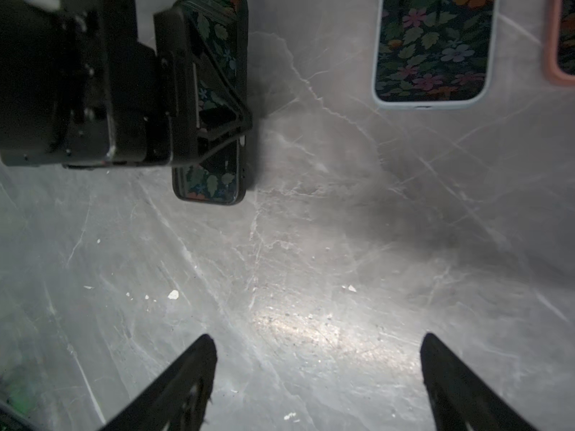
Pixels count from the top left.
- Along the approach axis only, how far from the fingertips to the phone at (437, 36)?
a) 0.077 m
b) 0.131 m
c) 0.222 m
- b) 0.131 m
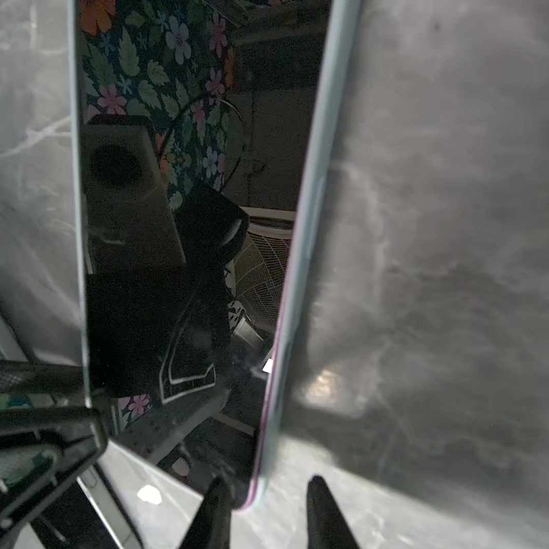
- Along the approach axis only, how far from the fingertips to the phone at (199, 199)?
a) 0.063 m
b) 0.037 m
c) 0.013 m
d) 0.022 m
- b) 0.037 m
